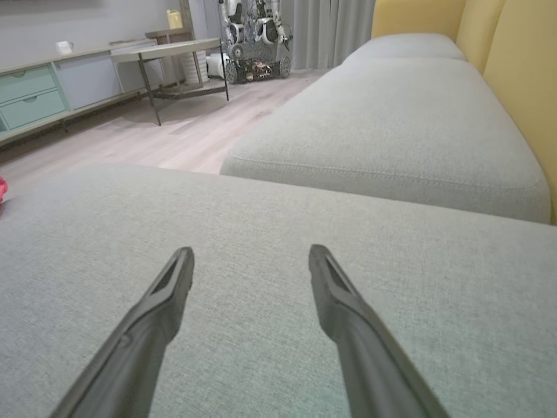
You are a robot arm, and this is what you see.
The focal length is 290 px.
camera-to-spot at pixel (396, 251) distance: 24.6 cm
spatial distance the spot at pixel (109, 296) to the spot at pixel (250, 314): 11.7 cm
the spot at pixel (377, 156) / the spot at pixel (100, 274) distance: 43.5 cm
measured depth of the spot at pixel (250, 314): 19.2 cm
